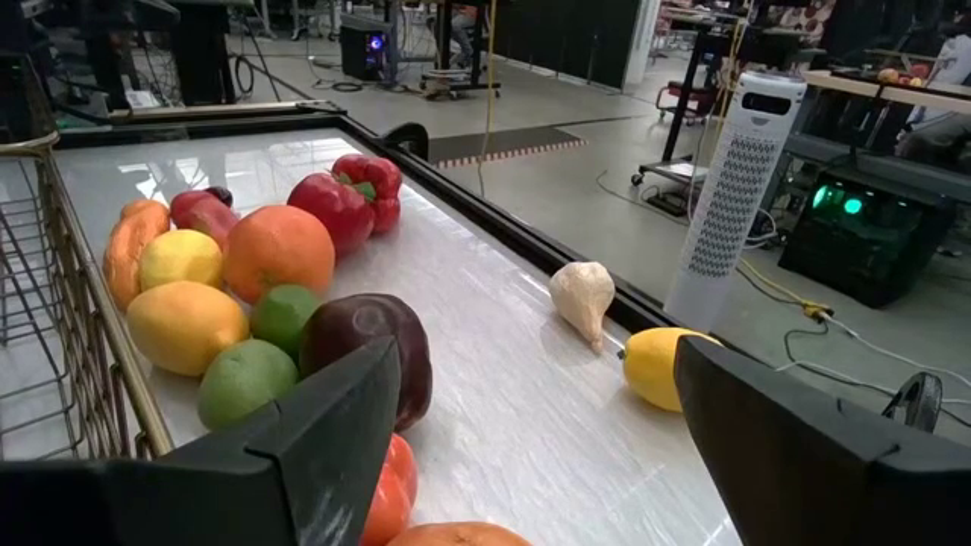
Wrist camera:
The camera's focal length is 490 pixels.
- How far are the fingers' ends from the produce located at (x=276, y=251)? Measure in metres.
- 0.261 metres
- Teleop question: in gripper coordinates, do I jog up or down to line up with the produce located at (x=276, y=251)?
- down
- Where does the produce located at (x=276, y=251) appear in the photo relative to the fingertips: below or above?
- above
